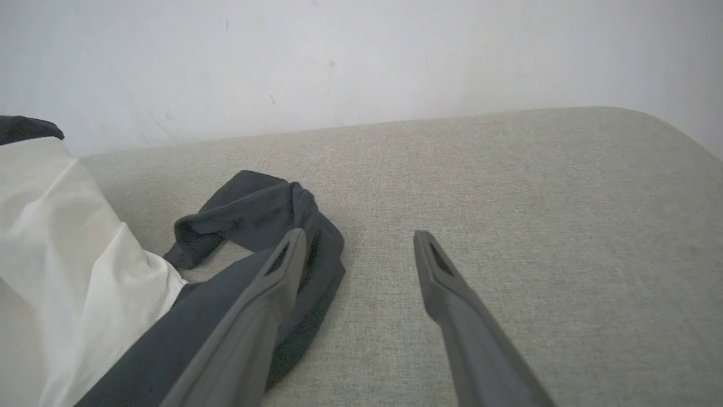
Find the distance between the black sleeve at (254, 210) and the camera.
I'd estimate 21.0 centimeters.

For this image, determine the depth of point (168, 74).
About 49.5 centimeters from the camera.

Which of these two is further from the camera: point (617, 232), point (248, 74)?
Point (248, 74), it's more distant.

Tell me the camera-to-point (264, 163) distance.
Roughly 33.1 centimeters.

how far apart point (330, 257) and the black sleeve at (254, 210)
I get 6.9 centimeters.

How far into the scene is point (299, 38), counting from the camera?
Maybe 43.8 centimeters.

